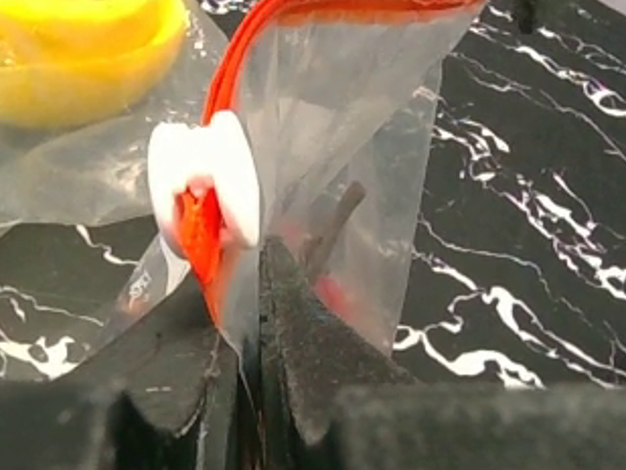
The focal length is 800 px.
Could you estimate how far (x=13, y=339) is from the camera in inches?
13.37

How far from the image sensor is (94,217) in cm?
38.4

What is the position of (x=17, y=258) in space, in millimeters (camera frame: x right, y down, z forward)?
(-136, 11, 359)

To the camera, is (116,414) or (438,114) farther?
(438,114)

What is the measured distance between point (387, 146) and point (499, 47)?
153 millimetres

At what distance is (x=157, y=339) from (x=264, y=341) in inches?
0.49

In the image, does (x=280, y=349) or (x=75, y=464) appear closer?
(x=75, y=464)

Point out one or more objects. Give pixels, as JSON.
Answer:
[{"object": "white slider", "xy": [207, 177]}]

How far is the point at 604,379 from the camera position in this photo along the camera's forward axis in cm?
43.7

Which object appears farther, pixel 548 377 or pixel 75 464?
pixel 548 377

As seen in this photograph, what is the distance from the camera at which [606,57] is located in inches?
23.84

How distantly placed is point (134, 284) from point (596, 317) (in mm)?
258

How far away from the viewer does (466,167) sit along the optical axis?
49.0cm

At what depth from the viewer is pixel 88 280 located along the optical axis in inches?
14.37

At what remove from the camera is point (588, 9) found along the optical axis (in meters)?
0.634

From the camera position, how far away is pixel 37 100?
34.1 cm

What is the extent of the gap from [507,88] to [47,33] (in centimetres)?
32.6

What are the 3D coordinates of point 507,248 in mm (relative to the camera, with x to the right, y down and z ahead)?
(111, 7, 465)
